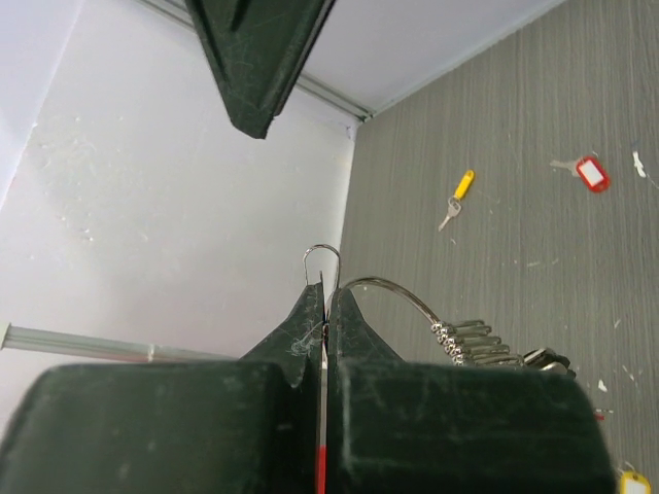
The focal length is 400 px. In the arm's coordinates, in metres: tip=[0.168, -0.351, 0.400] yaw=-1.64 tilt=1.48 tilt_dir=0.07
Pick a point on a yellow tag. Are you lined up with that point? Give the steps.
Yellow tag: at (632, 478)
Going straight down, the gripper lands: right of the image
Gap right in the image ≈ -0.071 m
Gap up in the image ≈ -0.057 m
Image right, in the arm's axes = (cos(yaw), sin(yaw)) = (cos(-1.64), sin(-1.64)) = (-0.069, -0.998)
Image up, in the arm's axes = (-sin(yaw), cos(yaw)) = (0.998, -0.069)
Move = gap right × image right + gap up × image up = -0.071 × (-0.069, -0.998) + (-0.057) × (0.998, -0.069) = (-0.052, 0.075) m
Goal = tip + move = (0.168, -0.351) + (-0.052, 0.075) = (0.116, -0.276) m
Length of the move = √((-0.052)² + 0.075²) = 0.091 m
Lined up (within 0.02 m)? 0.091 ≥ 0.02, so no
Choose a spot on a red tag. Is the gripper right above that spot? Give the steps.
Red tag: at (591, 172)
Going straight down, the gripper lands: right of the image
Gap right in the image ≈ -0.006 m
Gap up in the image ≈ 0.246 m
Image right, in the arm's axes = (cos(yaw), sin(yaw)) = (cos(-1.64), sin(-1.64)) = (-0.069, -0.998)
Image up, in the arm's axes = (-sin(yaw), cos(yaw)) = (0.998, -0.069)
Move = gap right × image right + gap up × image up = -0.006 × (-0.069, -0.998) + 0.246 × (0.998, -0.069) = (0.246, -0.011) m
Goal = tip + move = (0.168, -0.351) + (0.246, -0.011) = (0.414, -0.362) m
Length of the move = √(0.246² + (-0.011)²) = 0.246 m
Lined up (within 0.02 m)? 0.246 ≥ 0.02, so no
